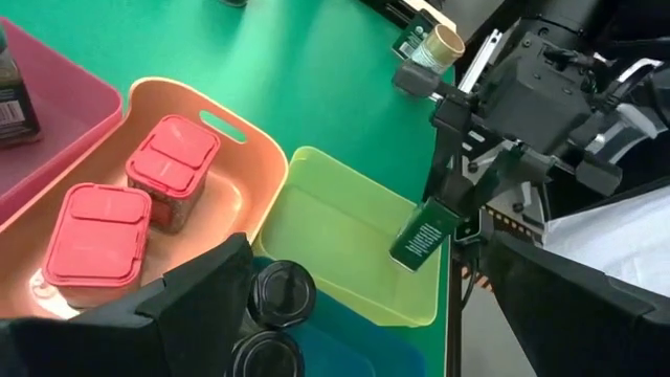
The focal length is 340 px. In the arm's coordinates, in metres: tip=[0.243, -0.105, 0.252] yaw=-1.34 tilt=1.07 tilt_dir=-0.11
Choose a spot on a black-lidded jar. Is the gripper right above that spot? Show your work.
Black-lidded jar: at (266, 355)
Spot straight below the gripper: (200, 360)
Offset right in the picture ≈ 0.015 m
Offset up in the picture ≈ -0.011 m
Picture right, in the arm's axes = (cos(yaw), sin(yaw)) = (cos(-1.34), sin(-1.34)) = (0.229, -0.973)
Picture up, in the arm's axes = (-sin(yaw), cos(yaw)) = (0.973, 0.229)
Move = offset right × picture right + offset up × picture up = 0.015 × (0.229, -0.973) + (-0.011) × (0.973, 0.229) = (-0.007, -0.017) m
New position = tip + move = (0.243, -0.105) + (-0.007, -0.017) = (0.236, -0.122) m
Distance to move = √((-0.007)² + (-0.017)²) = 0.018 m
Lined up (within 0.02 m)? 0.018 < 0.02, so yes
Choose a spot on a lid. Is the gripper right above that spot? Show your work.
Lid: at (98, 237)
Spot straight below the gripper: (200, 360)
Offset right in the picture ≈ -0.091 m
Offset up in the picture ≈ 0.049 m
Picture right, in the arm's axes = (cos(yaw), sin(yaw)) = (cos(-1.34), sin(-1.34)) = (0.229, -0.973)
Picture up, in the arm's axes = (-sin(yaw), cos(yaw)) = (0.973, 0.229)
Move = offset right × picture right + offset up × picture up = -0.091 × (0.229, -0.973) + 0.049 × (0.973, 0.229) = (0.027, 0.100) m
New position = tip + move = (0.243, -0.105) + (0.027, 0.100) = (0.270, -0.005) m
Distance to move = √(0.027² + 0.100²) = 0.104 m
Lined up (within 0.02 m)? 0.104 ≥ 0.02, so no
